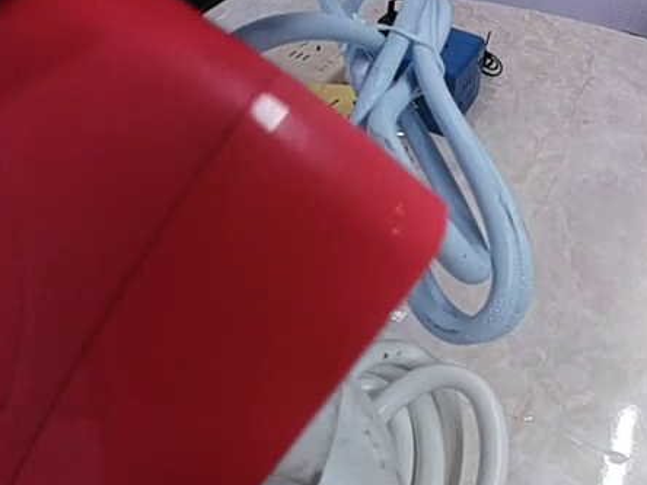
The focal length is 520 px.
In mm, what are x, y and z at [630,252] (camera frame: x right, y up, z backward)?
(197, -5, -291)

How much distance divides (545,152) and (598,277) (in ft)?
0.362

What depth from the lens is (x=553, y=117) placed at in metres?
0.374

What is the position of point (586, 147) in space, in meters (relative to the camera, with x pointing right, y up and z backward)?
(0.198, 0.073, -0.350)

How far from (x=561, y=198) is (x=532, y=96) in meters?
0.114

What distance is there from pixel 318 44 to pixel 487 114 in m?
0.141

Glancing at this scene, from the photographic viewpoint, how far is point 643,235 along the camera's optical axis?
29.7cm

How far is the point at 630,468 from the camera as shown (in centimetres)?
21.3

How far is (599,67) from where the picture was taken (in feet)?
1.351

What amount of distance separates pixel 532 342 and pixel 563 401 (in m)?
0.038

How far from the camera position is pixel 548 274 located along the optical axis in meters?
0.289

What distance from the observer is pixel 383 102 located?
141 millimetres

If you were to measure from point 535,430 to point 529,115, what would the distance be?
0.248 m

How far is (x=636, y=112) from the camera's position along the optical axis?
369mm

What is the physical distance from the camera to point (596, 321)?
267 mm

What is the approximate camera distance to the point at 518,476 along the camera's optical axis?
0.730 ft

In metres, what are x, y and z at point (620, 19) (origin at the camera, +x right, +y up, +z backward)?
(0.345, 0.263, -0.495)

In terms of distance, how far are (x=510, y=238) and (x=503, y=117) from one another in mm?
297
